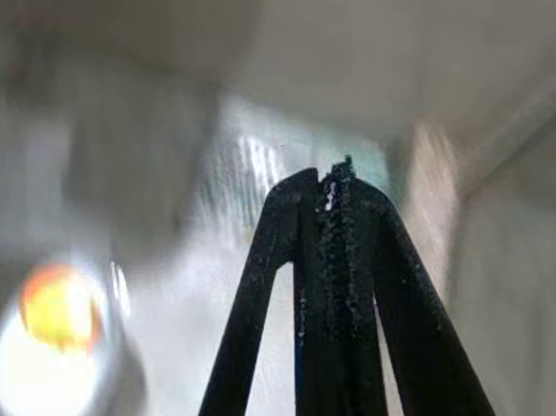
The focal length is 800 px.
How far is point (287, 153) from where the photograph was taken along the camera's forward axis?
2.405ft

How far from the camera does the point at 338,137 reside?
0.75 meters

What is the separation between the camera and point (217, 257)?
0.66m

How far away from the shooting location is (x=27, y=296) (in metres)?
0.60

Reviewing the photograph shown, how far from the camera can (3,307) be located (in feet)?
1.98
